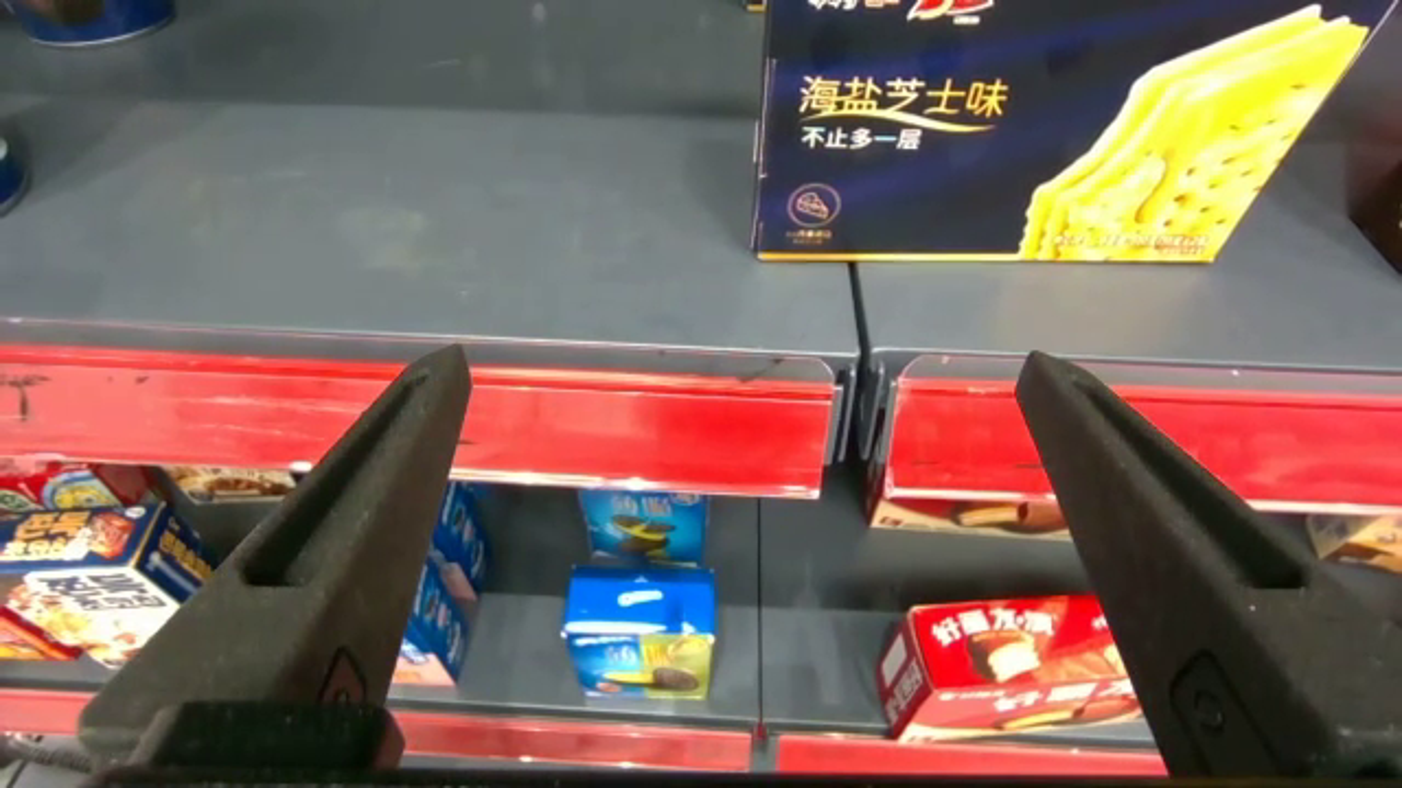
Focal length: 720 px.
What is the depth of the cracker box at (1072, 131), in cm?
21.0
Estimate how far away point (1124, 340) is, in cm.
22.3
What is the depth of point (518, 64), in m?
0.33
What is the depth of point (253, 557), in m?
0.08
